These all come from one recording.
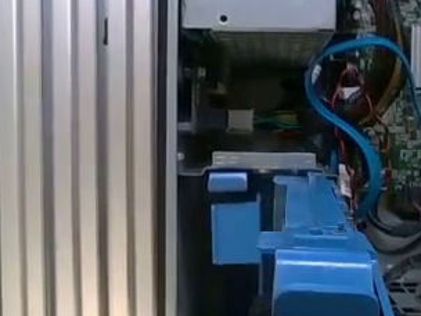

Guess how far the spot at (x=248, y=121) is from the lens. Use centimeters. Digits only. 28.7
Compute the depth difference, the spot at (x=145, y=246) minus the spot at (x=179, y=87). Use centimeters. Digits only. 15.8
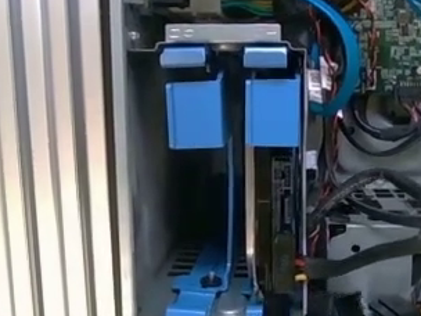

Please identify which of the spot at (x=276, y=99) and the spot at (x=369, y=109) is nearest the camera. spot at (x=276, y=99)
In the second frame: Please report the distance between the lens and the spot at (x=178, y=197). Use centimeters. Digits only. 31.6
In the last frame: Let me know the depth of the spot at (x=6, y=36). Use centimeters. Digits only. 37.7
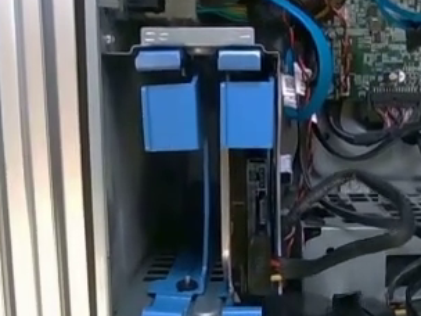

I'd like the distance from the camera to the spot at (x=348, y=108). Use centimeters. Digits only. 34.8
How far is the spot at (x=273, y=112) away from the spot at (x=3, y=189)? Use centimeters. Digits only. 24.0
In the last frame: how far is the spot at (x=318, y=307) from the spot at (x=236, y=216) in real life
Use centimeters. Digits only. 6.8
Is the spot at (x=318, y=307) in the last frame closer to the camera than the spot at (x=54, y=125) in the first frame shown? Yes.
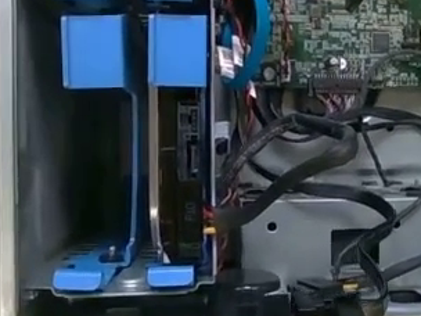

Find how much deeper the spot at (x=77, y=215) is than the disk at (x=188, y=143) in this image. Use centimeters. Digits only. 7.6
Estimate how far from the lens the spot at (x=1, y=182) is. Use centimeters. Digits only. 19.2
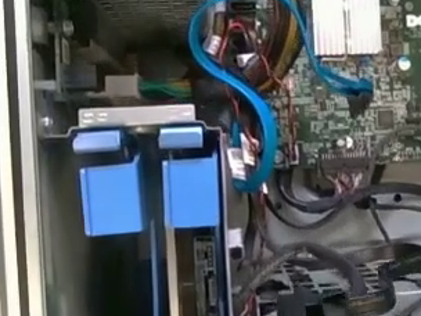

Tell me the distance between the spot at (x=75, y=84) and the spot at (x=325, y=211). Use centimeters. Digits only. 19.3
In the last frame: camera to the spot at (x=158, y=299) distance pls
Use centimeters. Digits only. 24.9
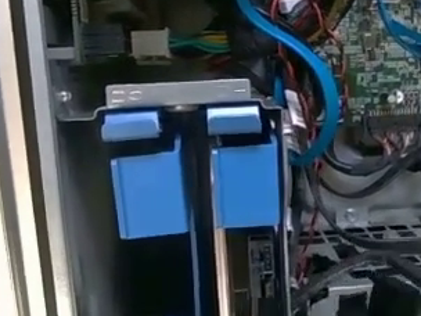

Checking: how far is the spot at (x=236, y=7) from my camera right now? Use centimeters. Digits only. 28.7
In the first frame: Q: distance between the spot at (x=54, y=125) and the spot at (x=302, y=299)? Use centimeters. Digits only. 32.2
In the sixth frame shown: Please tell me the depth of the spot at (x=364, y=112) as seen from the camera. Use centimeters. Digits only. 30.3
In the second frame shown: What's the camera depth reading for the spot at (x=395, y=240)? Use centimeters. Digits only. 26.6
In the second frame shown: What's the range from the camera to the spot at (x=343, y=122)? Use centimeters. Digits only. 34.6
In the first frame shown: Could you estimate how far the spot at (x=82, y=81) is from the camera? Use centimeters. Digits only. 39.6
